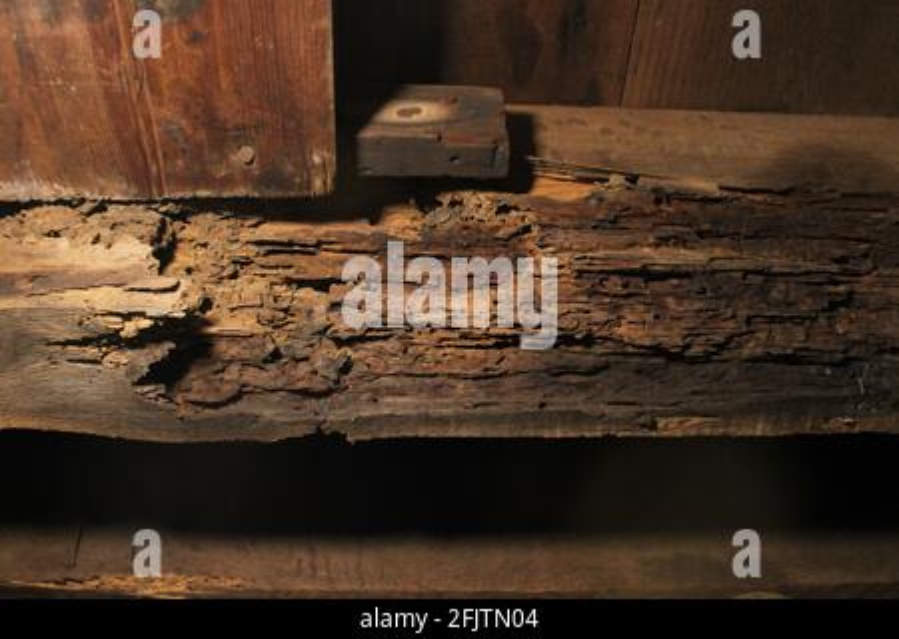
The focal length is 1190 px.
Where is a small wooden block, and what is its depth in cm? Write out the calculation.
Position in the image: (436, 134)
Edges: (356, 140), (504, 128)
Apparent size = √((504 - 356)² + (140 - 128)²) = 148 px
Actual size ≈ 8.5 cm
Depth = focal length · actual size / apparent size = 1190 · 8.5 / 148 = 68.3 cm
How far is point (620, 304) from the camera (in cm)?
65.4
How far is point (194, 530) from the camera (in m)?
0.813
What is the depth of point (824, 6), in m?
0.773
